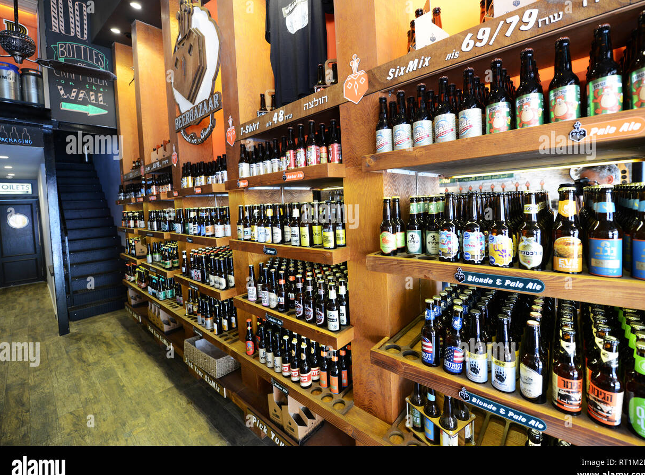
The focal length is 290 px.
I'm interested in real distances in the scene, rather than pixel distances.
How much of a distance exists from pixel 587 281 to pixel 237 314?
8.61 feet

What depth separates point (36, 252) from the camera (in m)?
8.92

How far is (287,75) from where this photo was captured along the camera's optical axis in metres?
2.26

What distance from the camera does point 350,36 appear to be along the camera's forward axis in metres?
1.58

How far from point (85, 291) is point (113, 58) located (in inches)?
175

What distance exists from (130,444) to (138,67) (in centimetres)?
522

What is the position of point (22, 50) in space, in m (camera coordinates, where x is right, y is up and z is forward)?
(-3.76, 2.35, 3.75)

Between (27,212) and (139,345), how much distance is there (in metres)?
8.06

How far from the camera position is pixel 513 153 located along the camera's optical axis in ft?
3.52

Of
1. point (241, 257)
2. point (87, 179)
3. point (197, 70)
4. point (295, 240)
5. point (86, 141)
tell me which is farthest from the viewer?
point (87, 179)

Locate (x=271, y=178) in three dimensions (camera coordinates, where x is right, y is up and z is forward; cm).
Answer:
(-35, 41, 201)

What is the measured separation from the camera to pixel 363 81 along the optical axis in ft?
4.98

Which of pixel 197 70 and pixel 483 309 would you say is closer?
pixel 483 309

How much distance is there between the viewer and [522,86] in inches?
42.7

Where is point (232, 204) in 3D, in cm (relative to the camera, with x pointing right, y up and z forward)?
(-80, 29, 261)

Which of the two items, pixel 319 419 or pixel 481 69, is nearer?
pixel 481 69

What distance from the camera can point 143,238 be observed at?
5.29 metres

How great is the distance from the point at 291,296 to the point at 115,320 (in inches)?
189

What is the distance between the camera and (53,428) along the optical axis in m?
2.65

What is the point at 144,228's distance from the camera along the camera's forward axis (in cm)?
478

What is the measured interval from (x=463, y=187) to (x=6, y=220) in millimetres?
11914

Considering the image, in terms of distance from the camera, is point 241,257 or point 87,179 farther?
point 87,179

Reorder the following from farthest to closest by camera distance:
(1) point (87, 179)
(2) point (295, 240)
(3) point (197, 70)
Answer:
(1) point (87, 179)
(3) point (197, 70)
(2) point (295, 240)
